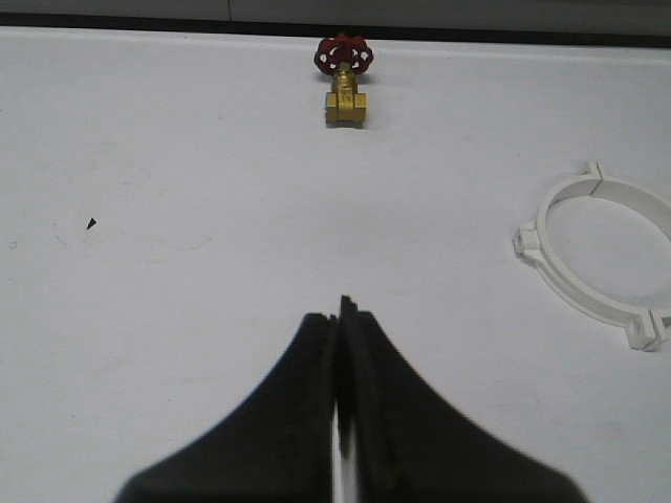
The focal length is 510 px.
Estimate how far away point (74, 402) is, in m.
0.303
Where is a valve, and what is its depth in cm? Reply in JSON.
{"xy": [343, 57], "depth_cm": 46.0}
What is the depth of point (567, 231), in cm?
39.8
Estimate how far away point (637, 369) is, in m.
0.336
